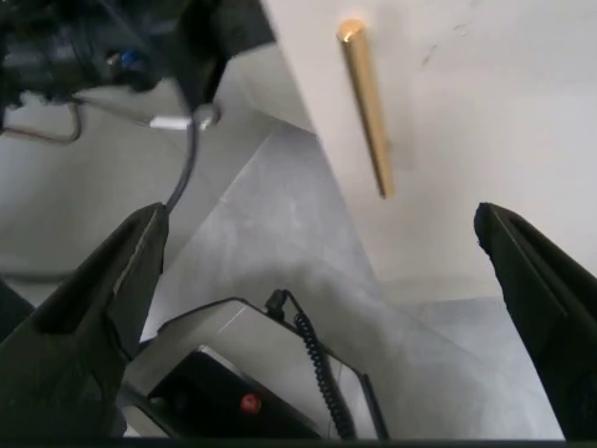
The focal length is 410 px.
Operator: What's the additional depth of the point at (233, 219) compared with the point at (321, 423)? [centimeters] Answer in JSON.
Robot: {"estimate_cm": 53.4}
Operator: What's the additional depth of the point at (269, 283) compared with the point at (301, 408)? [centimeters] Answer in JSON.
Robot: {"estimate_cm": 40.9}
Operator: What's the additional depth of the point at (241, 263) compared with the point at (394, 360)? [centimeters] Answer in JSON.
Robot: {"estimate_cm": 23.9}
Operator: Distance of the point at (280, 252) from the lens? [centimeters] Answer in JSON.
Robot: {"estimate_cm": 117.8}
